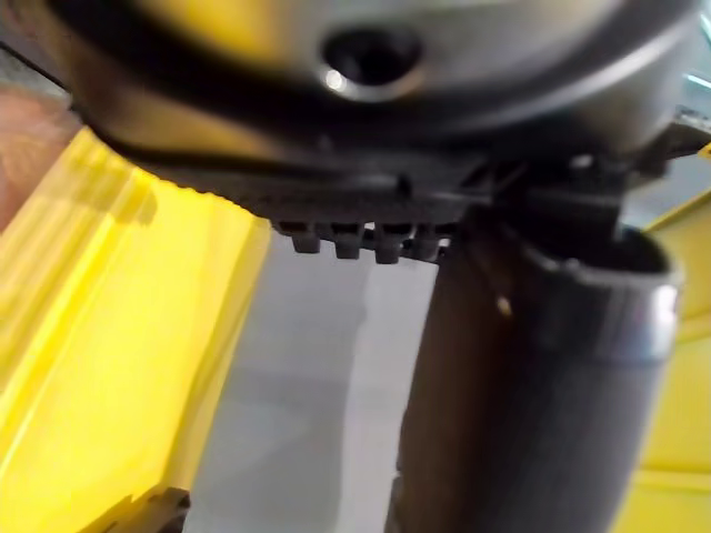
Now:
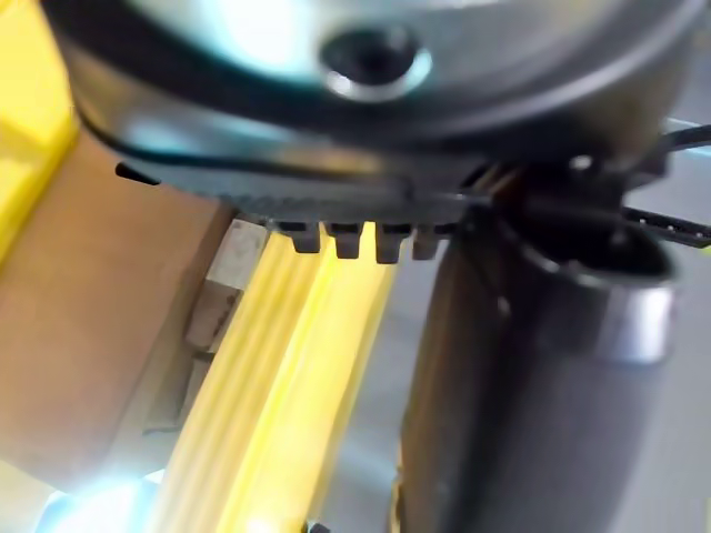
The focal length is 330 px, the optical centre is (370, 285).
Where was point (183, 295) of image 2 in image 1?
out of view
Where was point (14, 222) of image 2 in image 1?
out of view
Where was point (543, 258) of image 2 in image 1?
on the gripper
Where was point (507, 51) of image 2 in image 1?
moved
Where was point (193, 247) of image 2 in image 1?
out of view
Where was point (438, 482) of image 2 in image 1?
on the gripper
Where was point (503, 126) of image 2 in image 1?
on the gripper
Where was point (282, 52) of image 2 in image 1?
moved
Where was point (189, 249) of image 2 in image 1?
out of view
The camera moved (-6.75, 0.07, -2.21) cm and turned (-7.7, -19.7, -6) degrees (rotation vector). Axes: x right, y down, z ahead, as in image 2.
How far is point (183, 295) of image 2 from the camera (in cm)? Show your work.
In image 1: out of view, so can't triangulate
Depth ≈ 42.3 cm
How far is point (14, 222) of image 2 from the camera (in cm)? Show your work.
In image 1: out of view, so can't triangulate
Depth ≈ 47.9 cm
